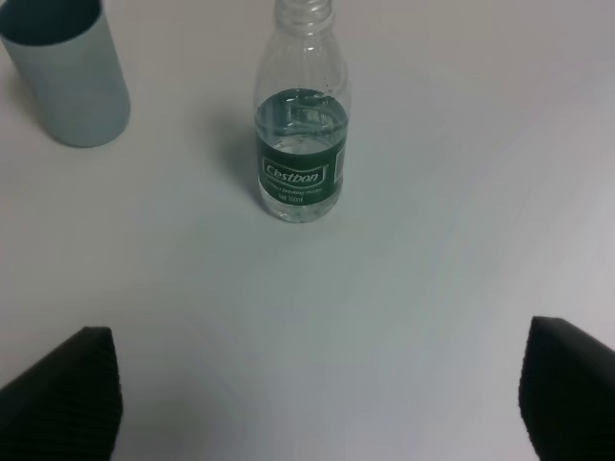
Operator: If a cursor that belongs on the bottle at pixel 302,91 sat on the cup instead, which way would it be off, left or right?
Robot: left
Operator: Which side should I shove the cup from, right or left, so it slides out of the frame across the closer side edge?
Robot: right
